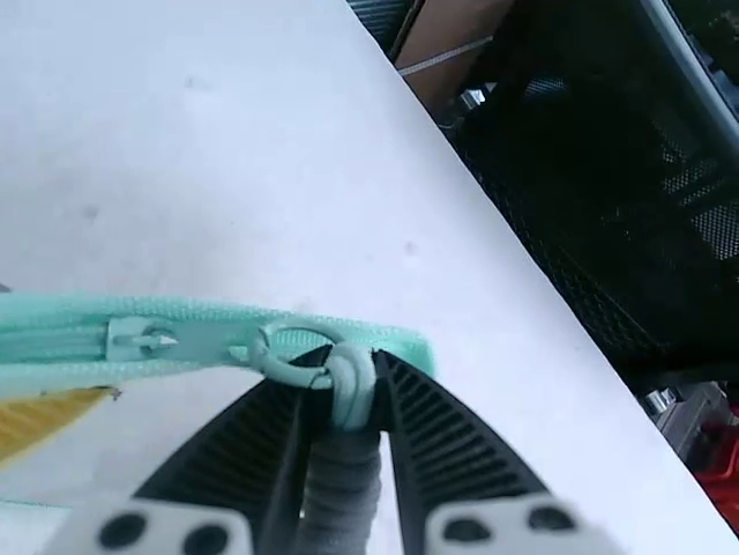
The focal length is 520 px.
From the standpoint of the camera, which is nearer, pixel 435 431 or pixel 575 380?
pixel 435 431

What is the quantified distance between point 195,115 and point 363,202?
14.4 cm

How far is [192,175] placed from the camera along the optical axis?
0.373 metres

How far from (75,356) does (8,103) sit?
0.976ft

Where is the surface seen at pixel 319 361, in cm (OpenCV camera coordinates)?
(-1.5, 2.0, 12.4)

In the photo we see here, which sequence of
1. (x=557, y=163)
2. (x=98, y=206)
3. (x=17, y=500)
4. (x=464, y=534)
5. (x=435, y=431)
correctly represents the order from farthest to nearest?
(x=557, y=163)
(x=98, y=206)
(x=17, y=500)
(x=435, y=431)
(x=464, y=534)

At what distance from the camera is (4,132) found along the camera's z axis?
0.325 meters

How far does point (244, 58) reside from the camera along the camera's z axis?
43.9 cm

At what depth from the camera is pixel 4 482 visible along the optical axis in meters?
0.254

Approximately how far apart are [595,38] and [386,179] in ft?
0.677

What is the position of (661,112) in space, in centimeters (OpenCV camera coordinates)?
(22.9, -13.5, 42.7)

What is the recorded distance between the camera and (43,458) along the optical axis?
10.46 inches

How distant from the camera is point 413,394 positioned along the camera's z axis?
0.373 feet

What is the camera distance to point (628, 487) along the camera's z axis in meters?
0.438

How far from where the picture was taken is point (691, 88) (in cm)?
38.7

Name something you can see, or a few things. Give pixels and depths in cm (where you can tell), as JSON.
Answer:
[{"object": "zipper cord", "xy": [349, 399]}, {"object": "pouch", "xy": [69, 335], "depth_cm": 12.4}]

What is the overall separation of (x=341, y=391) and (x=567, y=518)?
0.055 m

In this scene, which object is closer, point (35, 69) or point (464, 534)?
point (464, 534)
